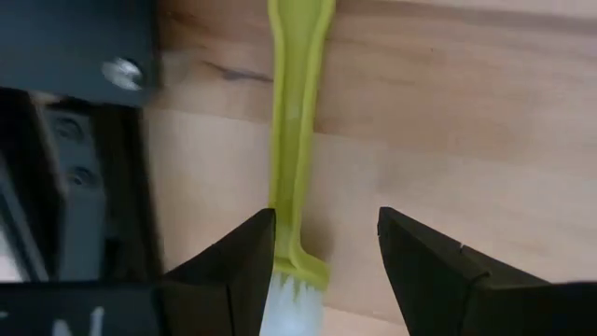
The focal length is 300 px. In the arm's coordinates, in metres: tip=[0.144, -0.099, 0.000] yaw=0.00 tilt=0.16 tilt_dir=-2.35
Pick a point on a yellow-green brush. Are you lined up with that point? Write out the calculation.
Yellow-green brush: pixel (297, 121)
Spot straight below the gripper: (330, 193)
Gap right in the image ≈ -0.013 m
Gap up in the image ≈ 0.032 m
Image right, in the arm's axes = (cos(yaw), sin(yaw)) = (cos(0.00), sin(0.00)) = (1.000, 0.000)
Image up, in the arm's axes = (-sin(yaw), cos(yaw)) = (0.000, 1.000)
Move = gap right × image right + gap up × image up = -0.013 × (1.000, 0.000) + 0.032 × (0.000, 1.000) = (-0.013, 0.032) m
New position = tip + move = (0.144, -0.099) + (-0.013, 0.032) = (0.131, -0.067) m
Distance to move = √((-0.013)² + 0.032²) = 0.035 m
Lined up (within 0.02 m)? 0.035 ≥ 0.02, so no
